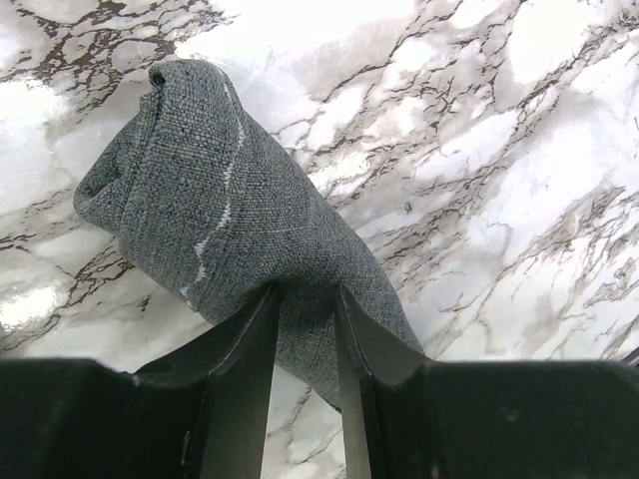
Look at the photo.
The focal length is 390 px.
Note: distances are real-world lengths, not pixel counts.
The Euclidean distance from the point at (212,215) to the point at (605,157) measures 280 millimetres.
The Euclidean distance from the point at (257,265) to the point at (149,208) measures 39 millimetres.
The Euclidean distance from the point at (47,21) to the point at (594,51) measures 274 millimetres.
